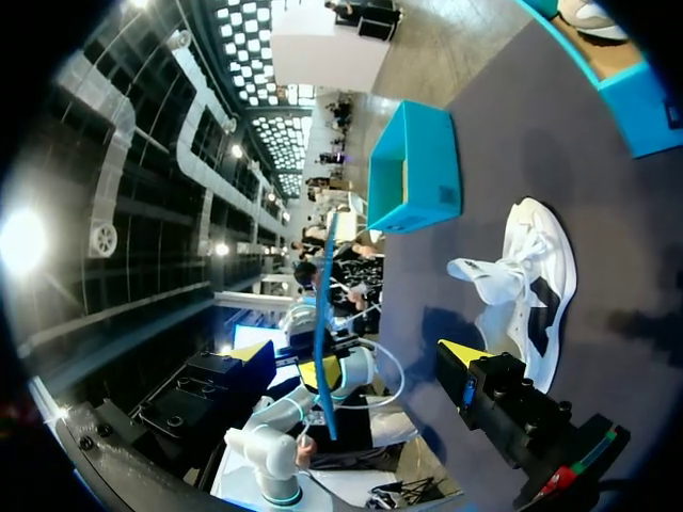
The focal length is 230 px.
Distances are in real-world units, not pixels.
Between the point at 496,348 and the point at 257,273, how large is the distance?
7.926m

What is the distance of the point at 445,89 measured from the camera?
1.638 metres

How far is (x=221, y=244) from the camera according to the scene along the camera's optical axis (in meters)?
6.256

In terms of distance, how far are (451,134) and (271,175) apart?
806.7 cm

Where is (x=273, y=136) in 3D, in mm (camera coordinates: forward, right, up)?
(6589, -2906, 4422)

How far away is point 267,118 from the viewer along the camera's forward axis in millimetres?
6117

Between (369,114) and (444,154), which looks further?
(369,114)

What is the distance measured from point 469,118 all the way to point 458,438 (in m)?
0.749

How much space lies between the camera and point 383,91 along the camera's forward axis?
3656mm

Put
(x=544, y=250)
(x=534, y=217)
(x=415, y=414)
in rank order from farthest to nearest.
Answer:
(x=415, y=414), (x=534, y=217), (x=544, y=250)

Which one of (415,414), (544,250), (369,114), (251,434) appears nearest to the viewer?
(544,250)

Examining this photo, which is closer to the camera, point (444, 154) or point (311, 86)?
point (444, 154)

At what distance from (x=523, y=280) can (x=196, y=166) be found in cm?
662.6

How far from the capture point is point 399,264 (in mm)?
847

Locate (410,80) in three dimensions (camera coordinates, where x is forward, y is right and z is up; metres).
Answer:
(2.413, 0.780, 2.650)

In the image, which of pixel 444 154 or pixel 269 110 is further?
pixel 269 110

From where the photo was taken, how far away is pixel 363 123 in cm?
498.9

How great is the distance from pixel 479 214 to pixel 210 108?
704.1 cm

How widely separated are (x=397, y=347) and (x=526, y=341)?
66.2cm

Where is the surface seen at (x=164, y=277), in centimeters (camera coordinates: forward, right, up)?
(383.3, -449.7, -36.7)

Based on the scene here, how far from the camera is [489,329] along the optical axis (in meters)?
0.250

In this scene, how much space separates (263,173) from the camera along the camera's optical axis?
7195 mm

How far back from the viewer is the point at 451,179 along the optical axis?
46.3 centimetres
